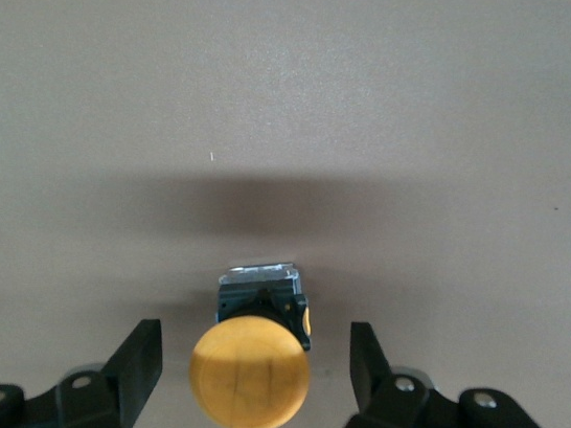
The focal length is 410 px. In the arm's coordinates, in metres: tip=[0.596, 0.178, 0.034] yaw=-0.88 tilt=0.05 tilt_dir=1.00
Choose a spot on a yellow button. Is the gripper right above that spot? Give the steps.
Yellow button: at (250, 374)
Spot straight below the gripper: (259, 338)
Gap right in the picture ≈ 0.000 m
Gap up in the picture ≈ 0.005 m (as if seen from straight overhead; perspective puts the point's pixel below the landing spot)
Picture right, in the arm's axes = (cos(yaw), sin(yaw)) = (cos(-0.88), sin(-0.88)) = (0.637, -0.771)
Picture up, in the arm's axes = (-sin(yaw), cos(yaw)) = (0.771, 0.637)
Move = gap right × picture right + gap up × picture up = 0.000 × (0.637, -0.771) + 0.005 × (0.771, 0.637) = (0.004, 0.003) m
Target = tip + move = (0.596, 0.178) + (0.004, 0.003) = (0.600, 0.181) m
Distance to move = √(0.004² + 0.003²) = 0.005 m
Lined up (within 0.02 m)? 0.005 < 0.02, so yes
